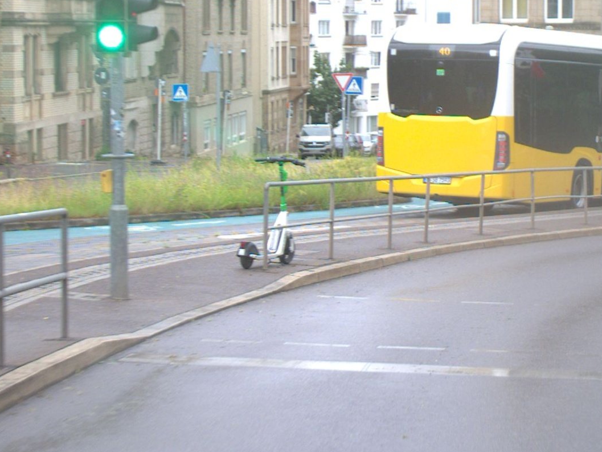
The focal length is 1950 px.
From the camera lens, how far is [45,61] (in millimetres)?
66205

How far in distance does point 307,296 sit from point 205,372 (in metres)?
6.13

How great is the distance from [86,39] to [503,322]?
53204 mm

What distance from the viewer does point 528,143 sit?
32823mm

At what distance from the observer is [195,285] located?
1841 centimetres

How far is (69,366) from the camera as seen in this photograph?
12010 millimetres

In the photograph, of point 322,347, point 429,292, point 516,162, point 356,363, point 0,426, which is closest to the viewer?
point 0,426

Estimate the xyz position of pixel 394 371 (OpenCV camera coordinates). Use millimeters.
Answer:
(608, 937, 12644)

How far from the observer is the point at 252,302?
1765 cm

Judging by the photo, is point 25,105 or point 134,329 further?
point 25,105

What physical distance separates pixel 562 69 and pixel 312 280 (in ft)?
64.6

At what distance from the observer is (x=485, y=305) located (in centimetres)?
1789

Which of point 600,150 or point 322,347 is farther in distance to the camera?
point 600,150

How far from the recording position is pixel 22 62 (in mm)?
64122

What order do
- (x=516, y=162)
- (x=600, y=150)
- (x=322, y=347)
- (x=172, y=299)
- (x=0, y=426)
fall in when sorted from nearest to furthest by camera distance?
(x=0, y=426)
(x=322, y=347)
(x=172, y=299)
(x=516, y=162)
(x=600, y=150)

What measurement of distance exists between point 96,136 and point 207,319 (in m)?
56.4

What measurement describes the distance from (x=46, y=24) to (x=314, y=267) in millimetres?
46025

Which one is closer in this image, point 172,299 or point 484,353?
point 484,353

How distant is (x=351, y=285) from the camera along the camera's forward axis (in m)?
20.2

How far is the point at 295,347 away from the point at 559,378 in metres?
2.47

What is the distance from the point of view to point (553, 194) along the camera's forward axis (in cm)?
3377

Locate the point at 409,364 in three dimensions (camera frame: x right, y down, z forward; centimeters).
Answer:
(73, 92, 1305)

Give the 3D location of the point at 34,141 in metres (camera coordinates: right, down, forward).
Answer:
(-8.80, -2.76, 64.30)
